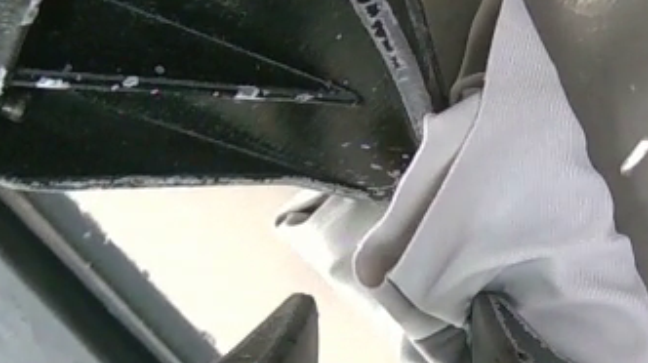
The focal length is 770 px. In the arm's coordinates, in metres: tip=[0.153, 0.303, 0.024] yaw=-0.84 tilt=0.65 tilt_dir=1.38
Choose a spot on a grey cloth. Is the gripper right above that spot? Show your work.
Grey cloth: at (500, 207)
Going straight down, the gripper lands at: (396, 307)
Gap right in the picture ≈ 0.021 m
Gap up in the picture ≈ 0.027 m
Picture right, in the arm's axes = (cos(yaw), sin(yaw)) = (cos(-0.84), sin(-0.84)) = (0.667, -0.745)
Picture up, in the arm's axes = (-sin(yaw), cos(yaw)) = (0.745, 0.667)
Move = gap right × picture right + gap up × picture up = 0.021 × (0.667, -0.745) + 0.027 × (0.745, 0.667) = (0.034, 0.002) m
New position = tip + move = (0.153, 0.303) + (0.034, 0.002) = (0.187, 0.305) m
Length of the move = √(0.034² + 0.002²) = 0.034 m
Lined up (within 0.02 m)? 0.034 ≥ 0.02, so no
